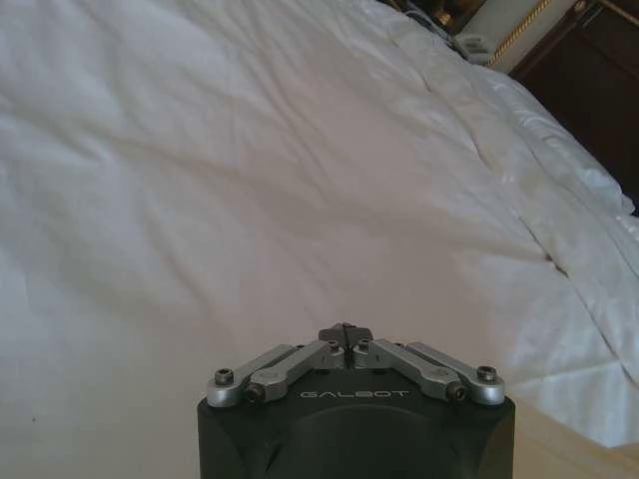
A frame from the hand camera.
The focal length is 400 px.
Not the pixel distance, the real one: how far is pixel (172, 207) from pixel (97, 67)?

That's roughly 158 millimetres.

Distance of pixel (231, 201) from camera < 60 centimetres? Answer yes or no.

Yes

